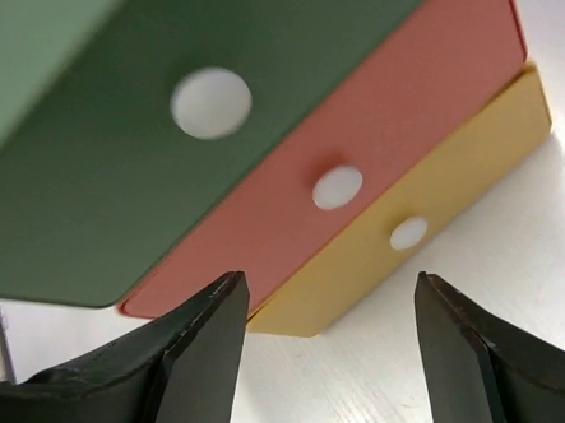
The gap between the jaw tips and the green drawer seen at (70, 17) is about 10.1 centimetres.
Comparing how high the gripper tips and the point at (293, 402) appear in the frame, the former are higher.
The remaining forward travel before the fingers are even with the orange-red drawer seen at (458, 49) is 8.5 centimetres.
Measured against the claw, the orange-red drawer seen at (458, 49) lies right.
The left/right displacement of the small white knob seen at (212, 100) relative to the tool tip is 3.3 centimetres left.
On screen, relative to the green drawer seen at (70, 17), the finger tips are lower.
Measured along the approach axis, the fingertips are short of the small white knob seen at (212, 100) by 3.3 centimetres.
